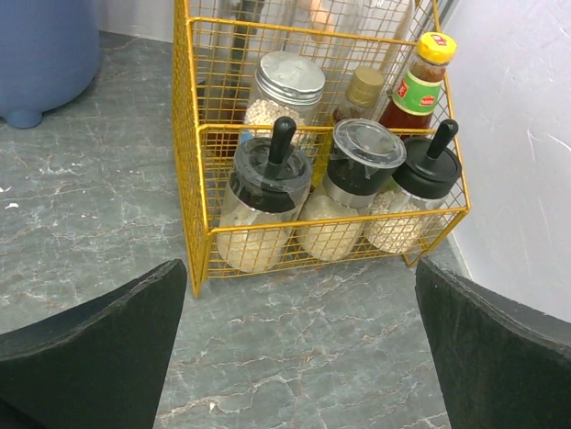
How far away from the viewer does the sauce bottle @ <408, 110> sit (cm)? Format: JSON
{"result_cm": 37.9}
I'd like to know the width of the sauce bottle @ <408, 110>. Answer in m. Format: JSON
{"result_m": 0.035}
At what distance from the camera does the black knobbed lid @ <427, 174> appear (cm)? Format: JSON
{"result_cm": 35.3}
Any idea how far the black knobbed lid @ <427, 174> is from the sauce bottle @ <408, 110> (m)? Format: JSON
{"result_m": 0.070}
